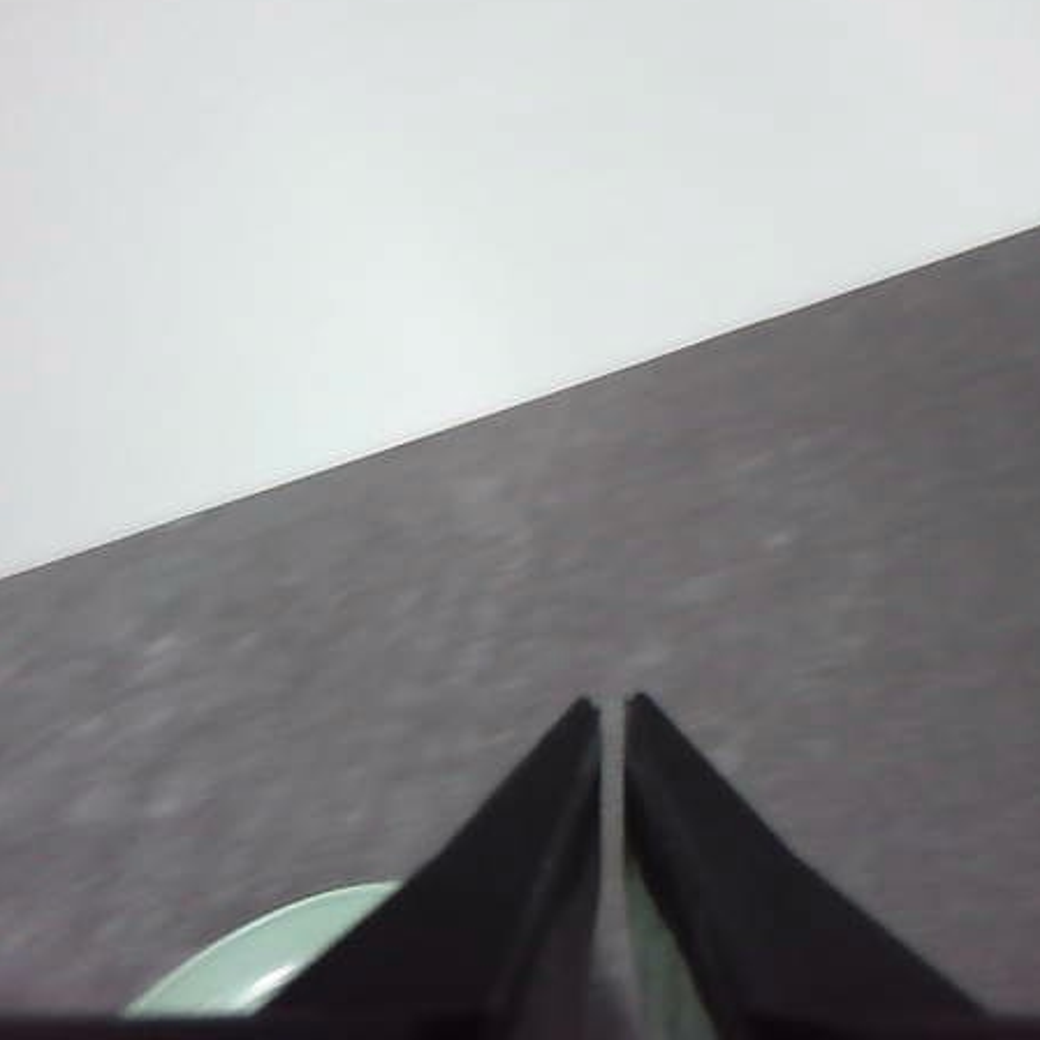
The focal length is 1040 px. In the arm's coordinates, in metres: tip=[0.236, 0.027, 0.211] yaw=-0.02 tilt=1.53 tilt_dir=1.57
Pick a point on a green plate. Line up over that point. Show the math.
Green plate: pixel (235, 971)
Going straight down, the gripper lands: below the picture
Error right in the picture: about -0.215 m
Error up in the picture: about 0.166 m
Picture right, in the arm's axes = (cos(yaw), sin(yaw)) = (cos(-0.02), sin(-0.02)) = (1.000, -0.020)
Picture up, in the arm's axes = (-sin(yaw), cos(yaw)) = (0.020, 1.000)
Move = error right * picture right + error up * picture up = -0.215 * (1.000, -0.020) + 0.166 * (0.020, 1.000) = (-0.212, 0.170) m
Goal = tip + move = (0.236, 0.027) + (-0.212, 0.170) = (0.024, 0.197) m
Length of the move = sqrt((-0.212)^2 + 0.170^2) = 0.272 m
Lined up to begin with (within 0.02 m)? 0.272 >= 0.02, so no
